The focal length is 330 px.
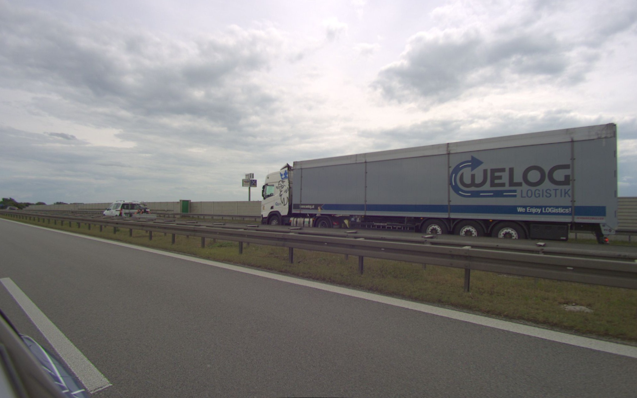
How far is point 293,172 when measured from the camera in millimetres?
18836

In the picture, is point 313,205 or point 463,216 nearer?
point 463,216

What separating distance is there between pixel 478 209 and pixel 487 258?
8.16 metres

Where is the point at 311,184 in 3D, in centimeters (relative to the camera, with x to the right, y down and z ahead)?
(-10, -70, 1767)

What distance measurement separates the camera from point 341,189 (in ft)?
53.4

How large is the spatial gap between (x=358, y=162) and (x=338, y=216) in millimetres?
4678

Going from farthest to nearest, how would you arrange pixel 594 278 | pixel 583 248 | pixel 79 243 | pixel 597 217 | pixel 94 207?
pixel 94 207
pixel 79 243
pixel 597 217
pixel 583 248
pixel 594 278

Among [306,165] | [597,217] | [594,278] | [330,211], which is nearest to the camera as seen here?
[594,278]

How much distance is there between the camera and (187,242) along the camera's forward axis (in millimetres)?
12258

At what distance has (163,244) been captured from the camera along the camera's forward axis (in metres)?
11.6

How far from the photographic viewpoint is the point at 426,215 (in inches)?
528

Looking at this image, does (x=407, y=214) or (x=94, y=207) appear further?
(x=94, y=207)

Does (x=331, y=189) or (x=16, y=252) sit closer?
(x=16, y=252)

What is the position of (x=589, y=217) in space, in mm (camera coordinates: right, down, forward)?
(8390, 573, 10072)

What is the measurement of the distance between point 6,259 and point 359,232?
944 centimetres

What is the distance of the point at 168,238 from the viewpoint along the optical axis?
13.8 meters

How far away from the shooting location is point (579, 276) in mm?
4009

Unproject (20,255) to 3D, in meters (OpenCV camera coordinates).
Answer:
(-8.50, 1.63, 9.61)

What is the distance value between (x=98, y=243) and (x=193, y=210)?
3329 cm

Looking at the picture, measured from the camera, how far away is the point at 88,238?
14.6 m

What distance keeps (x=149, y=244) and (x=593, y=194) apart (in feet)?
47.5

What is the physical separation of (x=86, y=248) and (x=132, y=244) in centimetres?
143

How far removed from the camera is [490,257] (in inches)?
187
